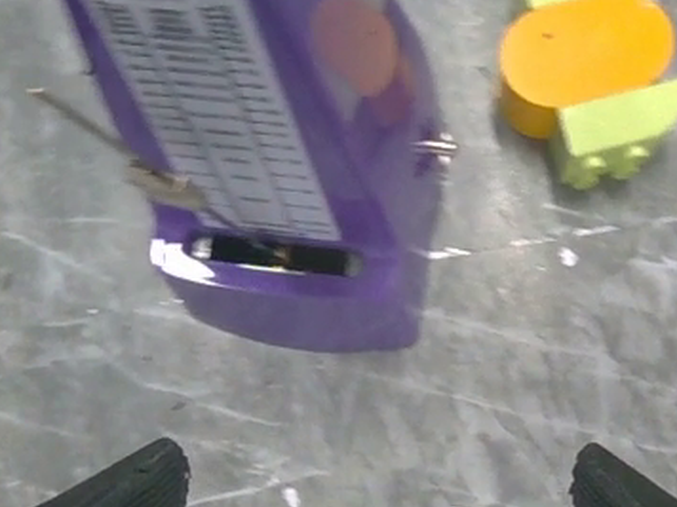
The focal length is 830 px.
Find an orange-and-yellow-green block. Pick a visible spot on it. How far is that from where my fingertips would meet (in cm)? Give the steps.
Where the fingertips would meet: pixel (372, 462), depth: about 14.9 cm
Orange-and-yellow-green block: pixel (588, 44), depth: about 29.9 cm
Forward = object depth - fingertip depth = 29.9 - 14.9 = 15.0 cm
Right of the fingertips: about 7.3 cm
Down from the fingertips: about -13.3 cm
Distance = sqrt(forward^2 + right^2 + down^2) = sqrt(15.0^2 + 7.3^2 + (-13.3)^2) = 21.3 cm
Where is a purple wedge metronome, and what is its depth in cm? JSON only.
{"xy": [246, 35], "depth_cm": 15.6}
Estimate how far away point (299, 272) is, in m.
0.268
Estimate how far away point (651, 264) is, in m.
0.322
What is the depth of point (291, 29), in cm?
15.7
